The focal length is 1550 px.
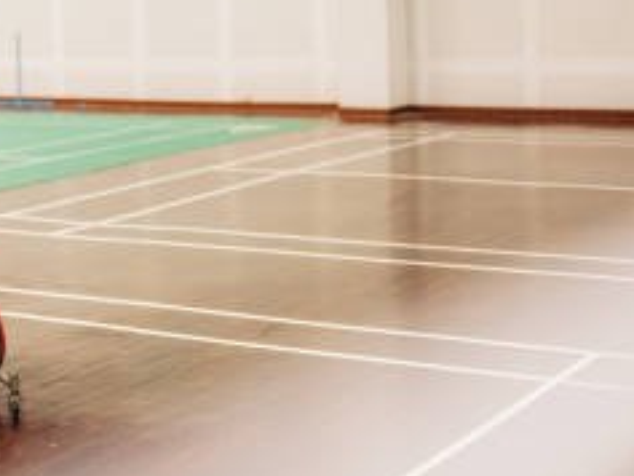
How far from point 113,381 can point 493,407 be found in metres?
1.46

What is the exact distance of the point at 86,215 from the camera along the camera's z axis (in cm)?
991

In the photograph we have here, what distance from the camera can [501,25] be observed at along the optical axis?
15.0 metres

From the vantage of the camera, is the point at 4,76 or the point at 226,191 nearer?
the point at 226,191

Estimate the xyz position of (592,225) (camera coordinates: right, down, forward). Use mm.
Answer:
(1571, -76, 9191)

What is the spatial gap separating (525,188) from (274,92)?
19.4 feet

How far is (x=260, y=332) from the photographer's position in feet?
22.2

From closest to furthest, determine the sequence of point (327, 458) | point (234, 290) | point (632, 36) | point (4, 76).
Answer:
point (327, 458)
point (234, 290)
point (632, 36)
point (4, 76)

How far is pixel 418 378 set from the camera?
19.6 ft

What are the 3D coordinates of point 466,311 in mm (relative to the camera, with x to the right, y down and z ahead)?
(659, 324, 7080)

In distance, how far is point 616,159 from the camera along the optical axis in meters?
12.1

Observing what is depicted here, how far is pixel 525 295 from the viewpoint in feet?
24.2

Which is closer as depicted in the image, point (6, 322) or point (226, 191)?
point (6, 322)

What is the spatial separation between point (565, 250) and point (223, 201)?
275cm

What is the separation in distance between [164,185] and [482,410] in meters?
5.95

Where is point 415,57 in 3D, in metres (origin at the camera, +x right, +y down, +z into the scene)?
(0.97, -1.78, 15.47)

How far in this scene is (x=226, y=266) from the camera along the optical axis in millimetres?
8222

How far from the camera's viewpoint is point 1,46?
58.1 ft

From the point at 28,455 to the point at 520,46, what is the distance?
10.6m

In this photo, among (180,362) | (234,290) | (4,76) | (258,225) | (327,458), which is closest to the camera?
(327,458)

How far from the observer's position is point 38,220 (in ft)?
31.9

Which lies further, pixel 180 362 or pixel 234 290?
pixel 234 290

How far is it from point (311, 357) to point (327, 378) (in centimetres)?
34
